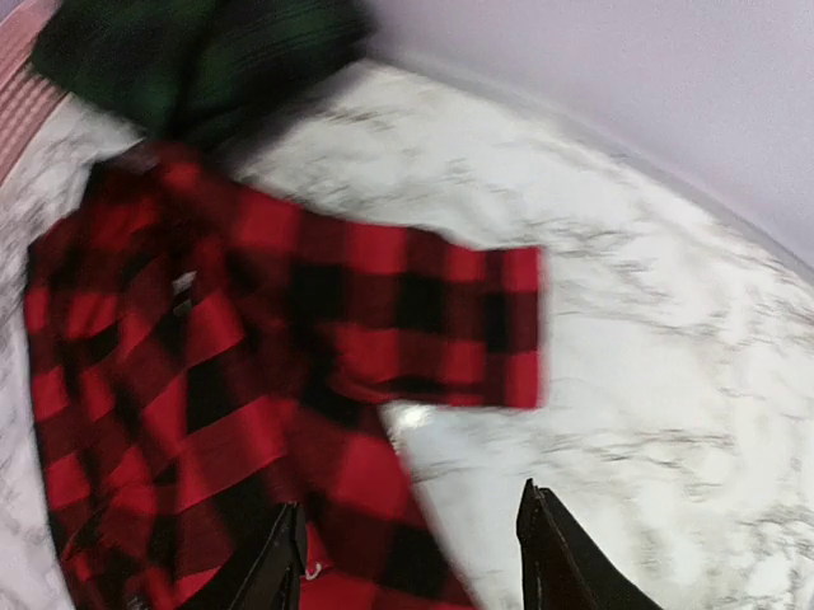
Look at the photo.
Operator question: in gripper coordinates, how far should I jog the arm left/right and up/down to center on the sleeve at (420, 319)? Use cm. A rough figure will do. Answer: Right 1 cm and down 4 cm.
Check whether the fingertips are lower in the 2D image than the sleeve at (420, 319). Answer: Yes.
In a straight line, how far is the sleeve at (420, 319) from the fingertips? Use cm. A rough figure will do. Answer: About 18 cm.
